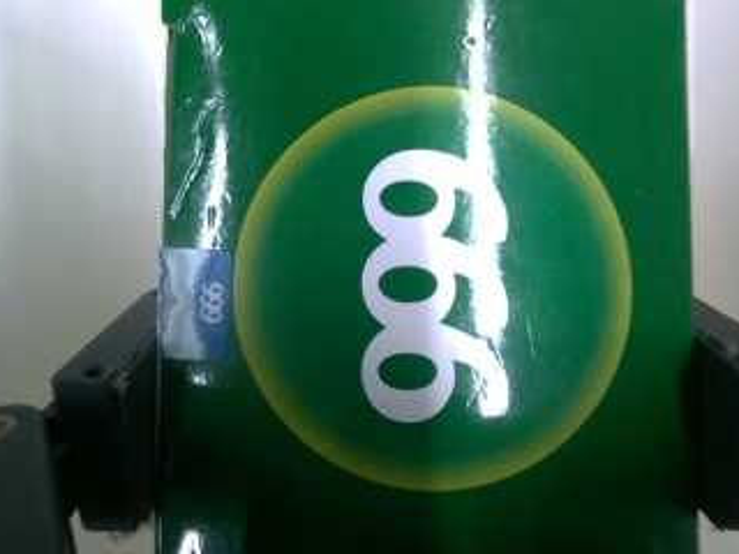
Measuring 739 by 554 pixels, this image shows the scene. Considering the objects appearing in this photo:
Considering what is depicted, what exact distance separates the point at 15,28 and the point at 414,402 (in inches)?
7.27

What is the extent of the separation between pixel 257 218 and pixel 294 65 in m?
0.023

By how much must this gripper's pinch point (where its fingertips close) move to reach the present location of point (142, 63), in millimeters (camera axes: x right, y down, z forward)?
(-85, -79, 56)

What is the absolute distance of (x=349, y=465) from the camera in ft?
0.237

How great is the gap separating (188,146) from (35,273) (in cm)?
13.3

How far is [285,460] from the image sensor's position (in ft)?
0.237

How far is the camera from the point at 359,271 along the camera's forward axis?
0.072m

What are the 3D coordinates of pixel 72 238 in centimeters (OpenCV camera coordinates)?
(-10.1, -1.3, 17.0)

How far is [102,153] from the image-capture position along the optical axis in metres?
0.169

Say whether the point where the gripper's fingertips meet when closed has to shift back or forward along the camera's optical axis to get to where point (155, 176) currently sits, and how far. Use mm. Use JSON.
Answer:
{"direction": "forward", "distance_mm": 58}

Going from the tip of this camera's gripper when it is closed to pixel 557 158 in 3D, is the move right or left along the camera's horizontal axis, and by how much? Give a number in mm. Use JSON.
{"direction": "right", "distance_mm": 19}

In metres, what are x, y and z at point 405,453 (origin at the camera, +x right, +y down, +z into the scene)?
(0.005, 0.025, 0.072)

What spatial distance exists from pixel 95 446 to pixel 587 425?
69 millimetres

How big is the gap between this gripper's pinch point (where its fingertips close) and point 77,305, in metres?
0.124

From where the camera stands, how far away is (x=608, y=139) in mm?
73

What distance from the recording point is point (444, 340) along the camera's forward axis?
0.072 metres

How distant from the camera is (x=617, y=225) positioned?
7.3cm

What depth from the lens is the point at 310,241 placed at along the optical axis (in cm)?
7.2

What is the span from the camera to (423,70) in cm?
7.2

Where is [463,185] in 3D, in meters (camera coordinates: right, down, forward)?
(0.013, -0.013, 0.072)

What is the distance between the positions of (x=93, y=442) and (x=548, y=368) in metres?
0.063

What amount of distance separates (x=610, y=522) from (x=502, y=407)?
0.024 m
